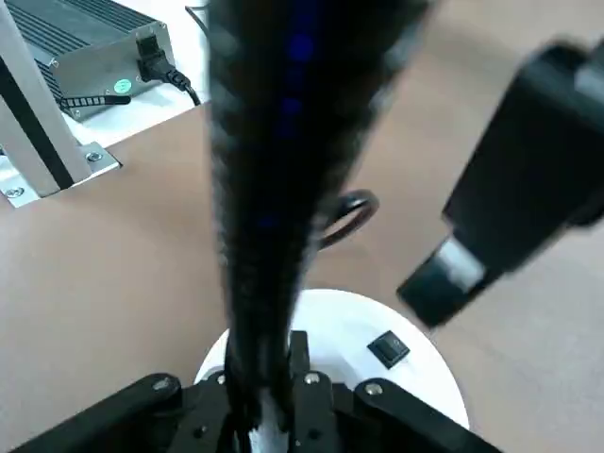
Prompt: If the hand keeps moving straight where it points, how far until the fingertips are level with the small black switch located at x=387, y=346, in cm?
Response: 4.4 cm

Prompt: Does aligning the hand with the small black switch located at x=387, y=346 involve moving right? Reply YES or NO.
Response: YES

